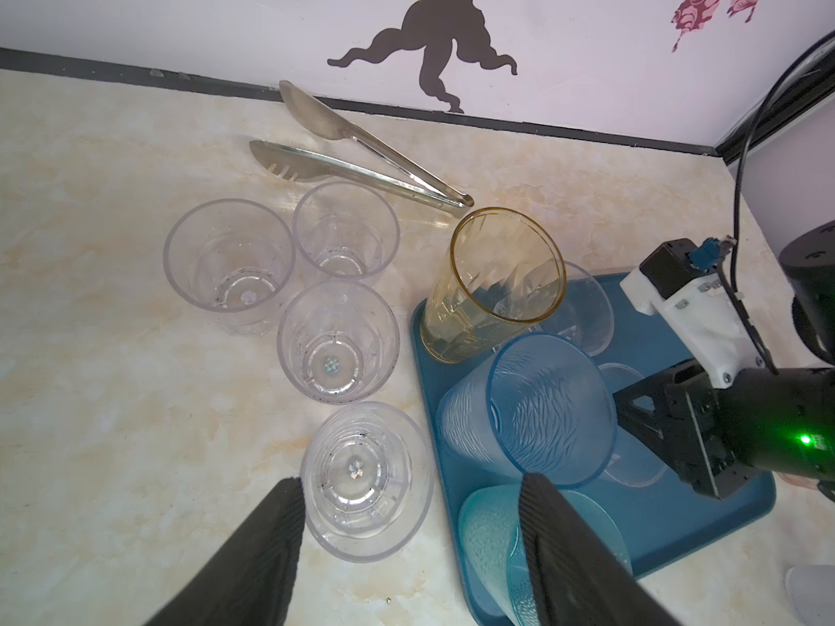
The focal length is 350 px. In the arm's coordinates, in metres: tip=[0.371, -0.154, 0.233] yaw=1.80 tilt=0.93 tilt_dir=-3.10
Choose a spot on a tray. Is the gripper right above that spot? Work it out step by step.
Tray: pixel (670, 520)
Where the gripper would land: (342, 483)
Offset right in the picture ≈ 0.320 m
Offset up in the picture ≈ -0.035 m
Picture right, in the arm's axes = (cos(yaw), sin(yaw)) = (cos(1.80), sin(1.80)) = (-0.227, 0.974)
Picture up, in the arm's axes = (-sin(yaw), cos(yaw)) = (-0.974, -0.227)
Move = offset right × picture right + offset up × picture up = 0.320 × (-0.227, 0.974) + (-0.035) × (-0.974, -0.227) = (-0.039, 0.320) m
Goal = tip + move = (0.371, -0.154) + (-0.039, 0.320) = (0.332, 0.166) m
Length of the move = √((-0.039)² + 0.320²) = 0.322 m
Lined up (within 0.02 m)? 0.322 ≥ 0.02, so no
